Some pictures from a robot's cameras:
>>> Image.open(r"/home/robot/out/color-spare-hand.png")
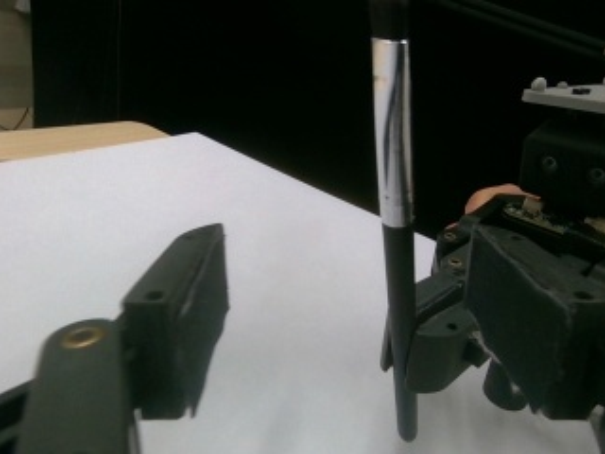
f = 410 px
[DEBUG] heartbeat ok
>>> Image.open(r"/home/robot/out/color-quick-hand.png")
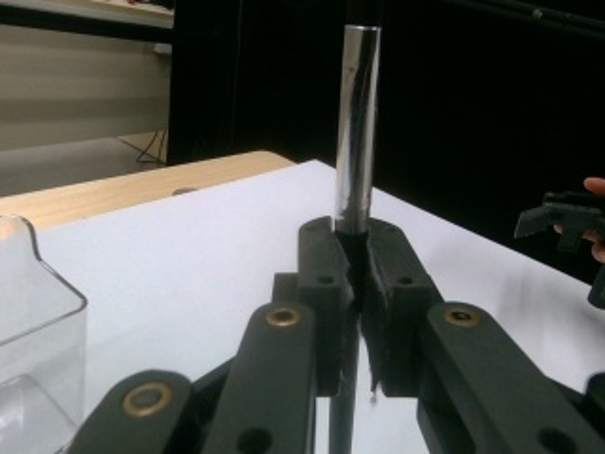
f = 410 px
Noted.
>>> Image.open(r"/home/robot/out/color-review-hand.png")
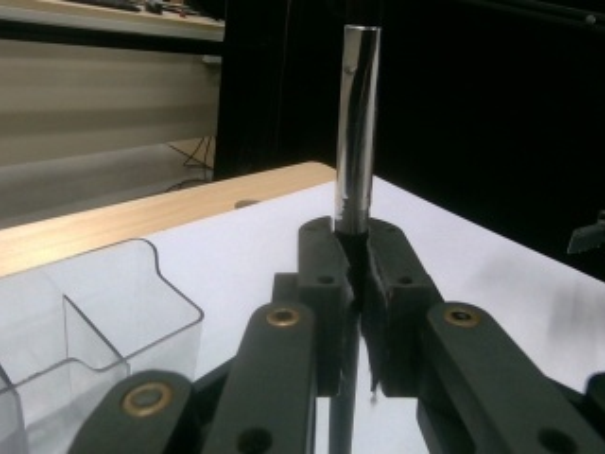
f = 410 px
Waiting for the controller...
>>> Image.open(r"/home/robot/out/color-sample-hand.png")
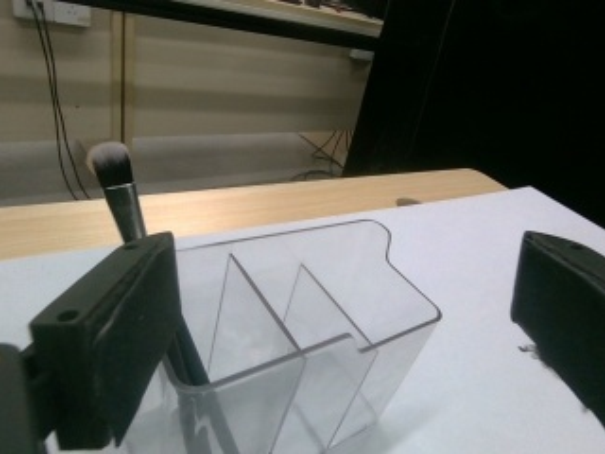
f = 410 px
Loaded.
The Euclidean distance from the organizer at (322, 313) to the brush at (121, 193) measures 106mm.
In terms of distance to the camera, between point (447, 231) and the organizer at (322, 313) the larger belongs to point (447, 231).
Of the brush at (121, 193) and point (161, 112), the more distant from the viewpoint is point (161, 112).
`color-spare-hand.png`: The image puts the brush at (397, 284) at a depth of 107mm.
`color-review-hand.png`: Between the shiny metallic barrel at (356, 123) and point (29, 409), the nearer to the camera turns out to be the shiny metallic barrel at (356, 123).
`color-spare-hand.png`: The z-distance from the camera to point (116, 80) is 1354mm.
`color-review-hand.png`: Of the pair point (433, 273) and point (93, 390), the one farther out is point (433, 273).
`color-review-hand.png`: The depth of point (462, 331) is 67mm.
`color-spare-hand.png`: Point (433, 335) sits 118mm from the camera.
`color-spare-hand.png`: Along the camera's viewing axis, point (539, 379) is 76mm out.
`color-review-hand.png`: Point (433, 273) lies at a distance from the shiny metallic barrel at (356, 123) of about 413mm.
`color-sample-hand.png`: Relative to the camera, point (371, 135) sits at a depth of 1532mm.
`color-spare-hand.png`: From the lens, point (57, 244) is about 278mm away.
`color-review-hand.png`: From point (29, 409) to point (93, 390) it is 24mm.
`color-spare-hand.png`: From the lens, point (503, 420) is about 266mm away.
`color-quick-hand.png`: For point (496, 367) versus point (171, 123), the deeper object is point (171, 123).
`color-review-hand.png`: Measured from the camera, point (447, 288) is 444mm away.
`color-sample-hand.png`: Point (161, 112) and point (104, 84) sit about 218mm from each other.
